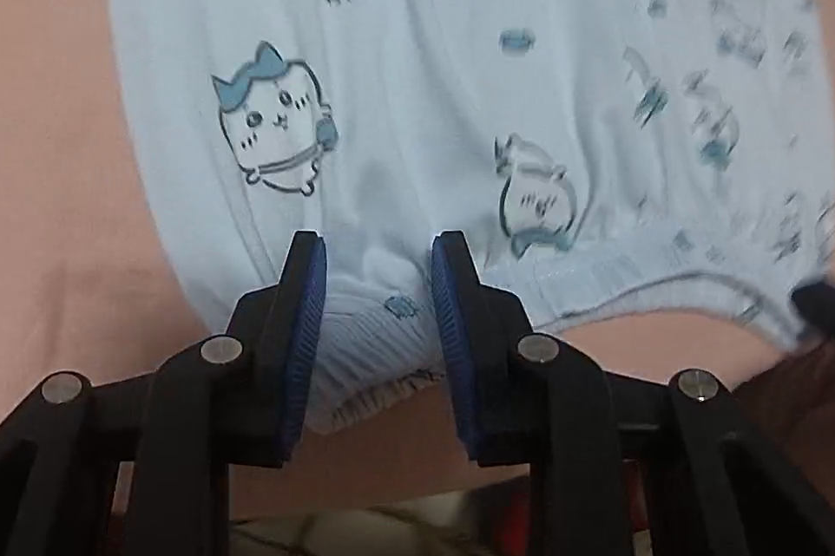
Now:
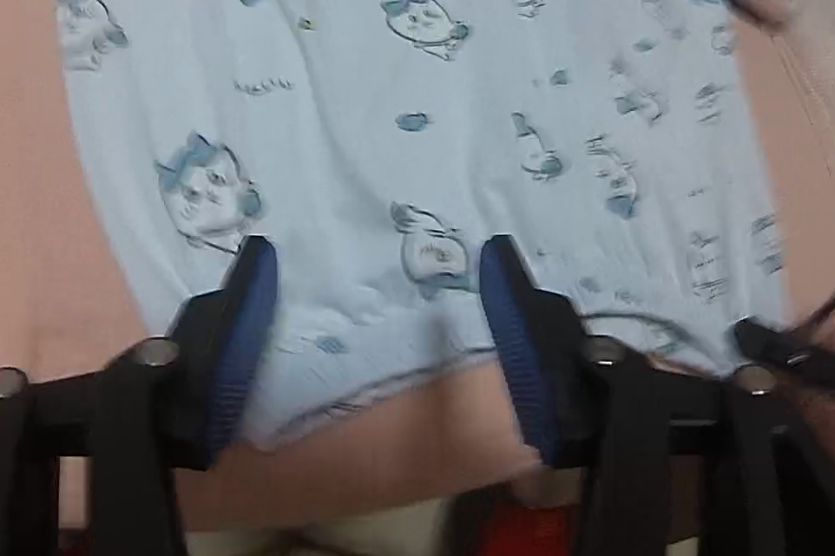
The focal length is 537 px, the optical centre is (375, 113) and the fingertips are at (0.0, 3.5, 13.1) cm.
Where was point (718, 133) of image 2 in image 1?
[801, 86]
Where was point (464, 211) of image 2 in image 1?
[569, 146]
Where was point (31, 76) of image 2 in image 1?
out of view
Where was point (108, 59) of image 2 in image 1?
out of view
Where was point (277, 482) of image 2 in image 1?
[335, 468]
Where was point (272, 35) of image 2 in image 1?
out of view
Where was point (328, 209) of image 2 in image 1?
[418, 139]
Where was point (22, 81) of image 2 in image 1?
out of view
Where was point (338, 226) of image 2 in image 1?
[428, 161]
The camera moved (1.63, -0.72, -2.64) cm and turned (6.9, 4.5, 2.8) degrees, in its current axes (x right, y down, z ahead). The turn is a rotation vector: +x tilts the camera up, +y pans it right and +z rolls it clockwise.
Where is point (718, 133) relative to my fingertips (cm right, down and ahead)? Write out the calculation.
Same point in image 1: (801, 86)
Lens distortion: too large to triangulate
Estimated depth ≈ 28.7 cm
Right of the camera ≈ 21.5 cm
Down from the camera ≈ 1.2 cm
From the fingertips = (right, down, depth) − fingertips = (21.5, 1.2, 28.7) − (0.0, 3.5, 13.1) = (21.5, -2.3, 15.6) cm
If I closed now, would that point be between the fingertips? no
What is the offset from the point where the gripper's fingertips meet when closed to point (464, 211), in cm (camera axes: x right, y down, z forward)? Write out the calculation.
Same point in image 1: (569, 146)
Lens distortion: too large to triangulate
Estimated depth ≈ 18.3 cm
Right of the camera = (x − centre x) × depth ÷ focal length = (464 − 375) × 18.3 ÷ 537 = 3.0 cm
Down from the camera = (y − centre y) × depth ÷ focal length = (211 − 113) × 18.3 ÷ 537 = 3.3 cm
From the fingertips = (right, down, depth) − fingertips = (3.0, 3.3, 18.3) − (0.0, 3.5, 13.1) = (3.0, -0.2, 5.2) cm
If I closed now, would that point be between the fingertips? no
